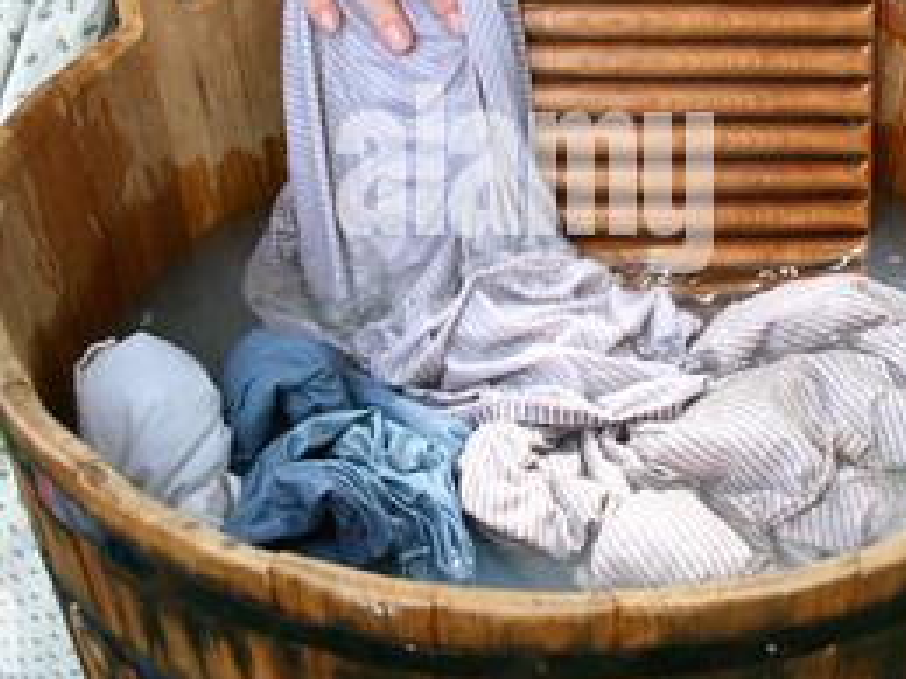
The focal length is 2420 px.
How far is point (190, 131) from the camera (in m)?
1.77
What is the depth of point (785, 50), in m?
1.79
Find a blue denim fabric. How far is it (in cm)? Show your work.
Pixel: (341, 463)
Endpoints: (225, 365), (473, 572)
Size in pixels = sqrt((473 - 225)**2 + (572 - 365)**2) = 323 px
Physical size ~ 20.0 cm
Depth = focal length * physical size / size in pixels = 2420 * 20.0 / 323 = 149.8 cm
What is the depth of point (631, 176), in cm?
179.0
